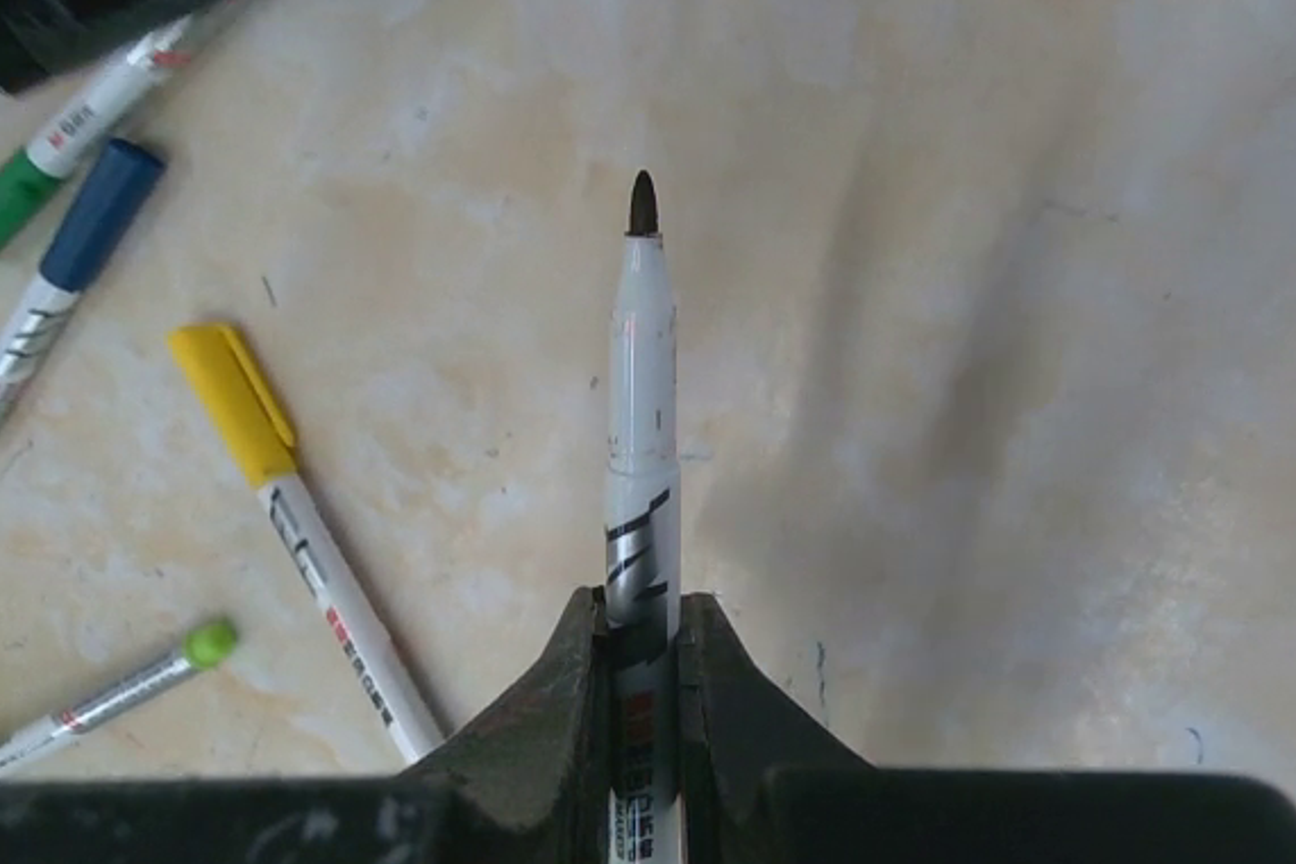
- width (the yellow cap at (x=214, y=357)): 1.4cm
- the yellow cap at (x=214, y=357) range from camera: 20.3cm
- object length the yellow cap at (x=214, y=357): 4.0cm
